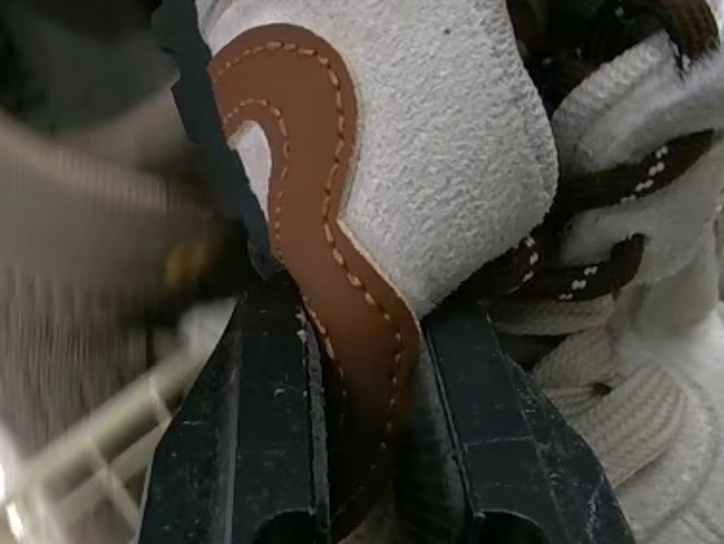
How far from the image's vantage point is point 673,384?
102mm

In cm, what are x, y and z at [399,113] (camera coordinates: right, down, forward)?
(0.3, -1.5, 7.0)

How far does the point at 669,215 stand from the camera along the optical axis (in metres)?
0.089

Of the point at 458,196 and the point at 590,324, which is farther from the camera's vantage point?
the point at 590,324

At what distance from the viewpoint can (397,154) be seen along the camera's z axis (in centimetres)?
7.0

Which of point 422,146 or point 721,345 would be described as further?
point 721,345

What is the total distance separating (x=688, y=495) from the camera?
108 mm

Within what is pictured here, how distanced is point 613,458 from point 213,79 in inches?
2.65

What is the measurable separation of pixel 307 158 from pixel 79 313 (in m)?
0.058

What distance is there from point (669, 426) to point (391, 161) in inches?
2.30

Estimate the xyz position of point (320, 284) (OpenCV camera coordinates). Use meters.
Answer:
(-0.004, 0.001, 0.072)

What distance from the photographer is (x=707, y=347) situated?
111 millimetres

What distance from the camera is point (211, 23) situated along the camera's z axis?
0.086m

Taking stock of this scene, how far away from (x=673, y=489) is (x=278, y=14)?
7.9 centimetres

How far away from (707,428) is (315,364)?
0.219 feet

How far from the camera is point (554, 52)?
3.25 inches

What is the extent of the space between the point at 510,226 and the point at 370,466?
2.7 cm

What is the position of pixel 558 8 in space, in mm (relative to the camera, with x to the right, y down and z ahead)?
(22, -29, 85)

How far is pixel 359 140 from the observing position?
0.233 feet

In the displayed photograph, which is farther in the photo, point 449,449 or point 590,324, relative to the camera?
point 590,324

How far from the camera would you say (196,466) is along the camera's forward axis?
0.062 metres
